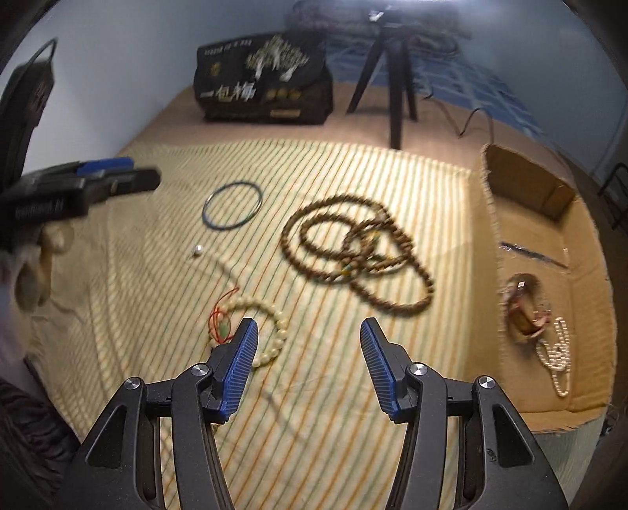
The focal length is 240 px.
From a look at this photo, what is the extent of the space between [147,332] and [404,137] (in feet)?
1.307

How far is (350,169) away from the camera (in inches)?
10.17

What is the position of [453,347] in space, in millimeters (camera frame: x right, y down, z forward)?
(114, 68, 157)

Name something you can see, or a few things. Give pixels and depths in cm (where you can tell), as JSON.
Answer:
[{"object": "brown strand", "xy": [357, 251]}, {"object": "cardboard box", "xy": [491, 220], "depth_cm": 14.0}, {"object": "pearl necklace", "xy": [557, 357]}]

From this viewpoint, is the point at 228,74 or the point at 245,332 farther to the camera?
the point at 228,74

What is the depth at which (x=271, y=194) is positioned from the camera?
25.1 cm

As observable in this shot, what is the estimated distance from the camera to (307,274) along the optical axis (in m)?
0.199

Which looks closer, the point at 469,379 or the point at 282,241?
the point at 469,379

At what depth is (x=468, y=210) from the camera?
217 mm

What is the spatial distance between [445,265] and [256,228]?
0.179m

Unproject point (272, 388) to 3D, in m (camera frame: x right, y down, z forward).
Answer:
(-0.026, 0.093, 0.158)

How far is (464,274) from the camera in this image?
18.4 centimetres

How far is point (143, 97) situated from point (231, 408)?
0.667 m

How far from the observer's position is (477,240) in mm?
176

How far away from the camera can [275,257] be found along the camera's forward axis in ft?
0.690

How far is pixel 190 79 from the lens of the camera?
0.485 m

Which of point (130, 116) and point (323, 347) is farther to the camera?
point (130, 116)

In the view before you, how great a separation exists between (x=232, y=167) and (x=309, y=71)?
0.573 ft
